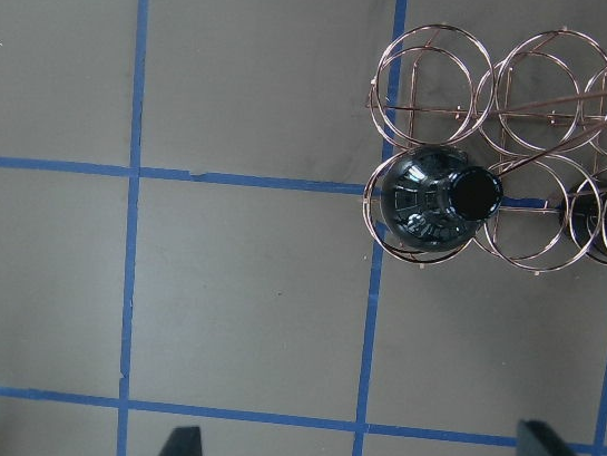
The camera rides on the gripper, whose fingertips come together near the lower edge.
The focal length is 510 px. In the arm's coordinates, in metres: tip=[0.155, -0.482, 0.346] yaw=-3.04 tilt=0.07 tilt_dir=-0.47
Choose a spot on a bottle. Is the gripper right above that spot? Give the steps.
Bottle: at (438, 199)
Where the gripper would land: (351, 283)
Gap right in the picture ≈ 0.045 m
Gap up in the picture ≈ 0.075 m
Picture right, in the arm's axes = (cos(yaw), sin(yaw)) = (cos(-3.04), sin(-3.04)) = (-0.995, -0.101)
Picture up, in the arm's axes = (-sin(yaw), cos(yaw)) = (0.101, -0.995)
Move = gap right · picture right + gap up · picture up = 0.045 · (-0.995, -0.101) + 0.075 · (0.101, -0.995) = (-0.037, -0.079) m
Goal = tip + move = (0.155, -0.482) + (-0.037, -0.079) = (0.118, -0.561) m
Distance to move = √((-0.037)² + (-0.079)²) = 0.087 m
Lined up (within 0.02 m)? 0.087 ≥ 0.02, so no
